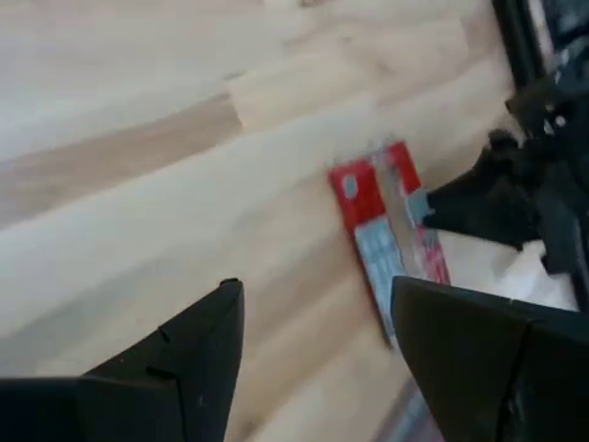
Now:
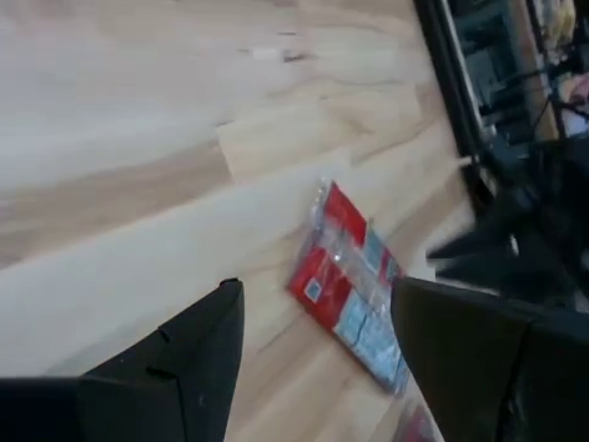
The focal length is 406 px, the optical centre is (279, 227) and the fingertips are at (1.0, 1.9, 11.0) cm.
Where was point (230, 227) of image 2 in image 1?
[244, 174]
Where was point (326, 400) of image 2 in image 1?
[341, 333]
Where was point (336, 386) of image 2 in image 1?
[352, 321]
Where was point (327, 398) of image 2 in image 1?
[343, 332]
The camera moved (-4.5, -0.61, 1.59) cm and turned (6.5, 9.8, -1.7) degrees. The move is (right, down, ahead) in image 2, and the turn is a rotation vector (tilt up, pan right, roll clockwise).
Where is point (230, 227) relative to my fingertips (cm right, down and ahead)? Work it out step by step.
Same point in image 1: (244, 174)
Lens distortion: small
Without the rotation = (244, 174) rotated by (-6.5, -9.8, 1.7) degrees = (174, 218)
Shift in x = 174 - 230 = -56 px
Pixels from centre = 174 - 279 = -105 px
Depth = (focal length * move right - pixels from centre * move ahead) / shift = (406 * (-4.5) - (-105) * 1.59) / (-56) = (-1827 - (-166.95)) / (-56) = -1660.05 / (-56) = 29.6 cm
Right of the camera = (x - centre x) * depth / focal length = (230 - 279) * 29.6 / 406 = -3.6 cm
Down from the camera = (y - centre y) * depth / focal length = (227 - 227) * 29.6 / 406 = 0.0 cm
Offset = (right, down, depth) - fingertips = (-3.6, 0.0, 29.6) - (1.0, 1.9, 11.0) = (-4.6, -1.9, 18.6) cm
Would closing now pinch that exact spot? no
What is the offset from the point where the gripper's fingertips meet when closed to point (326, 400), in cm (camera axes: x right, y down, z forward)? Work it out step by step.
Same point in image 1: (341, 333)
Lens distortion: small
Without the rotation = (341, 333) rotated by (-6.5, -9.8, 1.7) degrees = (268, 383)
Shift in x = 268 - 326 = -58 px
Pixels from centre = 268 - 279 = -11 px
Depth = (focal length * move right - pixels from centre * move ahead) / shift = (406 * (-4.5) - (-11) * 1.59) / (-58) = (-1827 - (-17.49)) / (-58) = -1809.51 / (-58) = 31.2 cm
Right of the camera = (x - centre x) * depth / focal length = (326 - 279) * 31.2 / 406 = 3.6 cm
Down from the camera = (y - centre y) * depth / focal length = (400 - 227) * 31.2 / 406 = 13.3 cm
Offset = (right, down, depth) - fingertips = (3.6, 13.3, 31.2) - (1.0, 1.9, 11.0) = (2.6, 11.4, 20.2) cm
Would closing now pinch that exact spot? no
